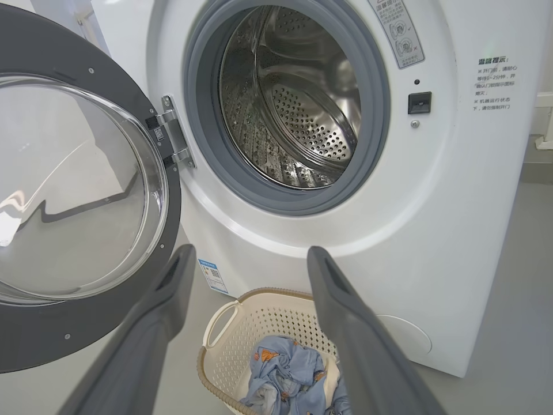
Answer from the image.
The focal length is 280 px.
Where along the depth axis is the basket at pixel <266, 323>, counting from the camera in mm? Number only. 578
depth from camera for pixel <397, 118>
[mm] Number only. 335
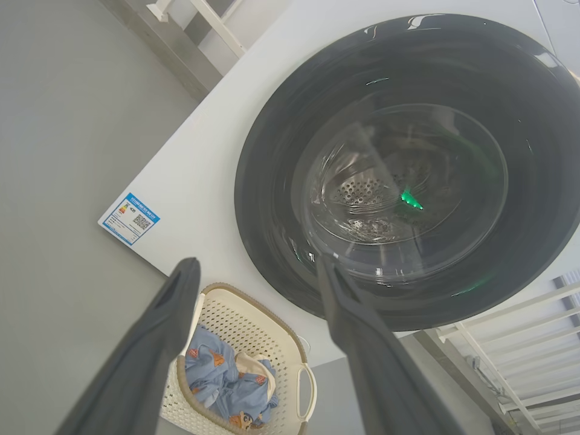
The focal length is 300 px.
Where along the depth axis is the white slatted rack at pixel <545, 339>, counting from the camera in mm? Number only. 1536
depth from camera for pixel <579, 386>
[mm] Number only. 1658
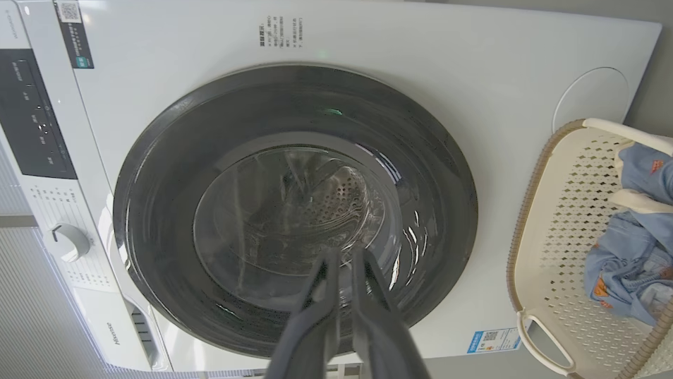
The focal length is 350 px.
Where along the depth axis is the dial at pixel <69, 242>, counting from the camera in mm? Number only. 434
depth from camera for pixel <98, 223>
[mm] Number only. 436
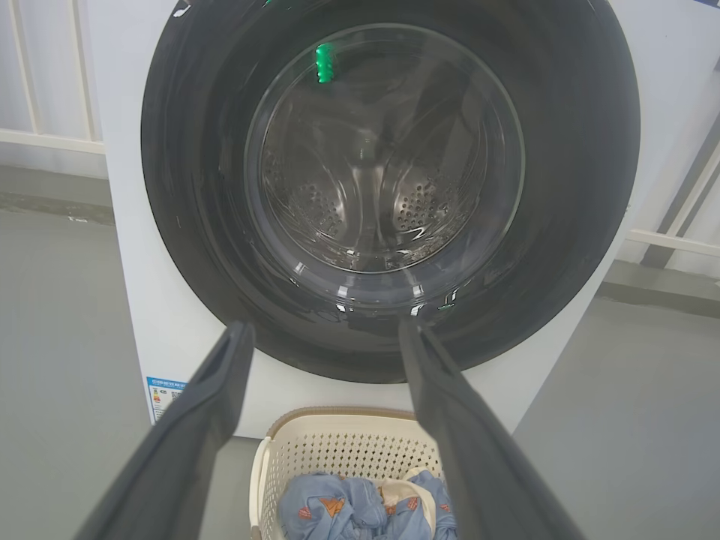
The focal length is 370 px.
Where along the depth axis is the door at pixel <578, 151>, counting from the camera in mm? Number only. 339
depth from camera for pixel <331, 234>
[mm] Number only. 456
